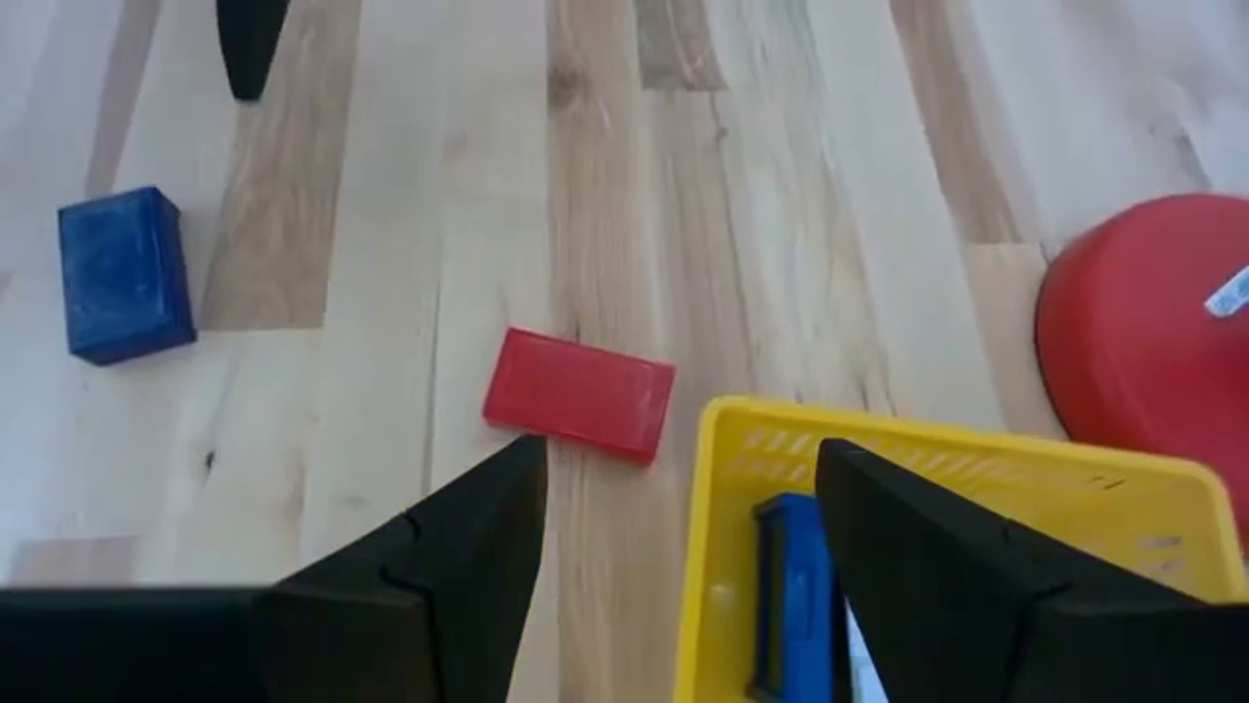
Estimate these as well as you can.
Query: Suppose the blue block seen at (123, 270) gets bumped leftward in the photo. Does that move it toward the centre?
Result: No.
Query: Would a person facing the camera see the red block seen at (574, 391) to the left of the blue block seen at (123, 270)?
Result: Yes.
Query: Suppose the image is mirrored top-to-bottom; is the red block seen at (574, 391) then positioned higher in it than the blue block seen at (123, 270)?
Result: Yes.
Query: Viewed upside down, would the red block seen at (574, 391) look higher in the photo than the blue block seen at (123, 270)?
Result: Yes.
